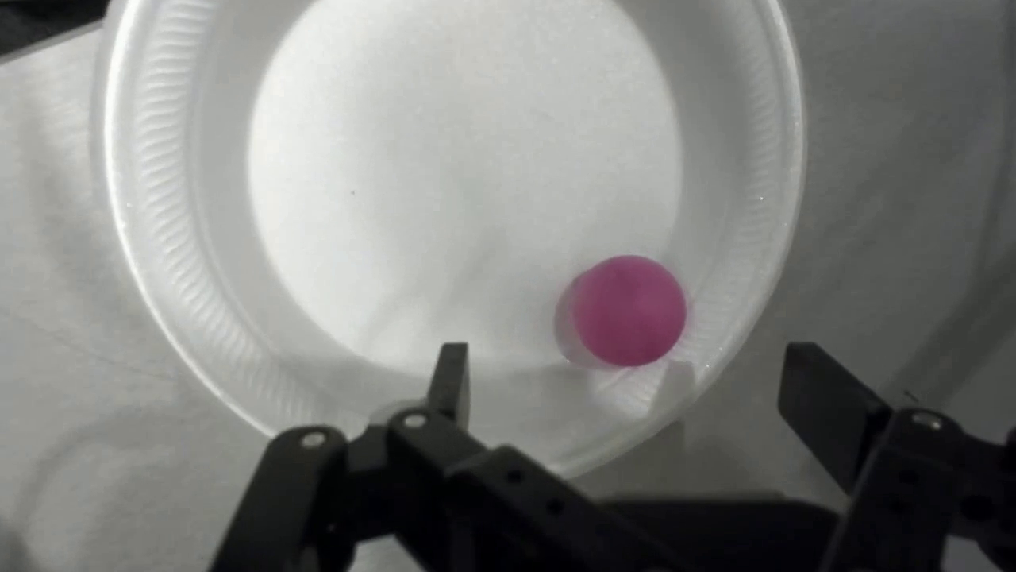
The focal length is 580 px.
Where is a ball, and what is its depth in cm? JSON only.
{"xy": [629, 311], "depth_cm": 20.7}
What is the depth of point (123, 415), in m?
0.214
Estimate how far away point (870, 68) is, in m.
0.228
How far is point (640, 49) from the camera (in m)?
0.213
